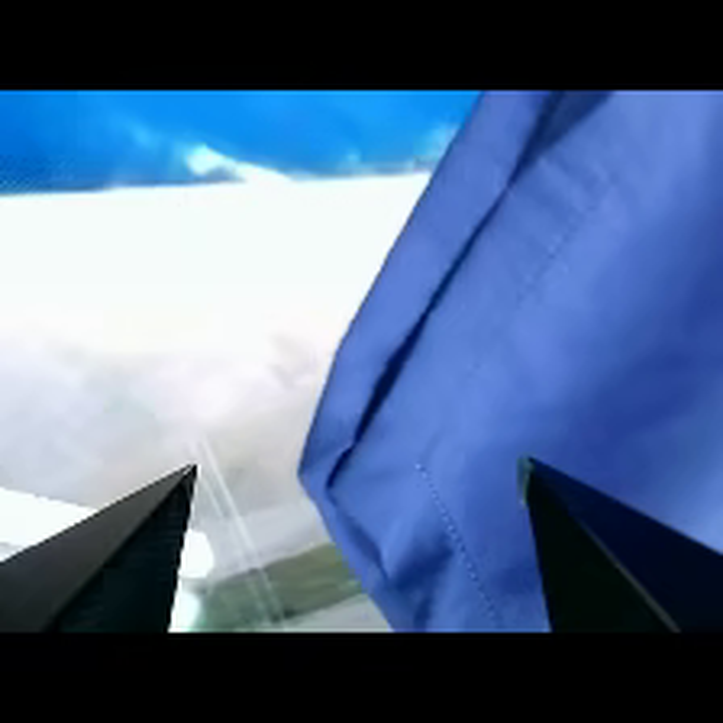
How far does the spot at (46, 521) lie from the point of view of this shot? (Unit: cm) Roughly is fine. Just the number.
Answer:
18
